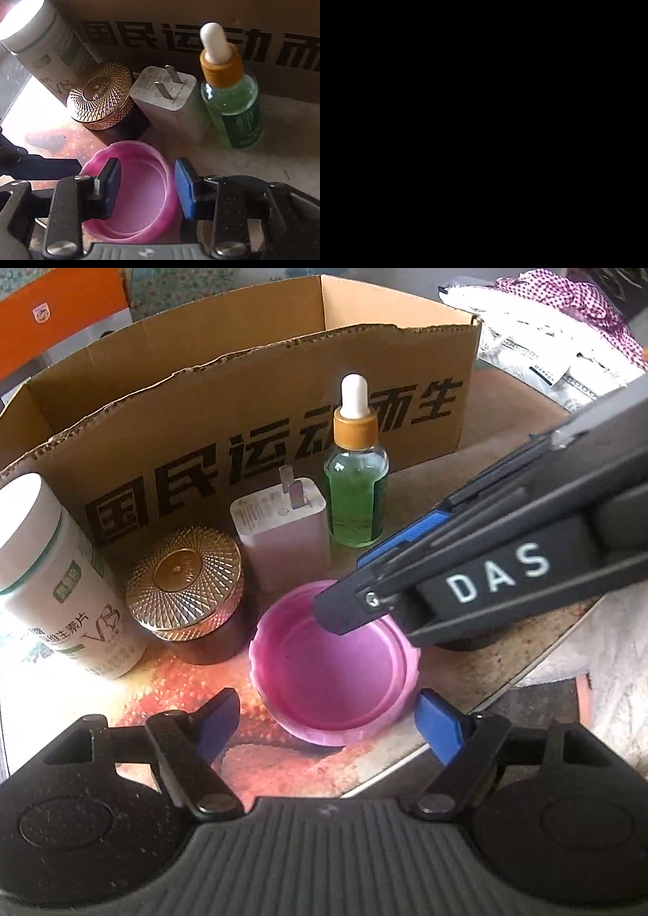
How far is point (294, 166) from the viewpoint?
0.18 meters

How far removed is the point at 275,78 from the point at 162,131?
96mm

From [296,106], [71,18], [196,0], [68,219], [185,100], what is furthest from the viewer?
[71,18]

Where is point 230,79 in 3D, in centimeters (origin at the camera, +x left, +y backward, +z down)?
(-3.7, -14.5, -2.6)

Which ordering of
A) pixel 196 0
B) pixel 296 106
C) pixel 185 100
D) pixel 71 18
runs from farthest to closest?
1. pixel 71 18
2. pixel 296 106
3. pixel 185 100
4. pixel 196 0

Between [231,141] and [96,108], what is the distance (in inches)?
3.98

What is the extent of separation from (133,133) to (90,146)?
1.90 inches

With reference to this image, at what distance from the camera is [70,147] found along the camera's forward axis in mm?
263

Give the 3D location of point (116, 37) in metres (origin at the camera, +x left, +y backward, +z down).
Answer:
(0.036, -0.228, -0.077)

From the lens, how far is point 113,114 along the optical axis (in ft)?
0.68

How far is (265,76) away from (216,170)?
7.6 cm

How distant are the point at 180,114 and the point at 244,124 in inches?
1.64

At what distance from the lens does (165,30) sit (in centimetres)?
19.2

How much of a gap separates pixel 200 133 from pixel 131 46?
0.09 meters

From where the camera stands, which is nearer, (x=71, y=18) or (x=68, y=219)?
(x=68, y=219)

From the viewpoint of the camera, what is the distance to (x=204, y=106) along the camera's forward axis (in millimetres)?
203

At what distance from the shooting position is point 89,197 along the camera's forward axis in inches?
3.78

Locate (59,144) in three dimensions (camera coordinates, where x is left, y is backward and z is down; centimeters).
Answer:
(9.8, -26.9, 1.6)

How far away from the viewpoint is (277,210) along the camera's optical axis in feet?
0.25

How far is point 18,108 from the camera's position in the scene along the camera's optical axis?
1.072 ft

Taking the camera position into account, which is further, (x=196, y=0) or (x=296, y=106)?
(x=296, y=106)

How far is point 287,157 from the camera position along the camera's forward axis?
0.611ft

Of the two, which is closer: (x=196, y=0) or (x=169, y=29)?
(x=196, y=0)
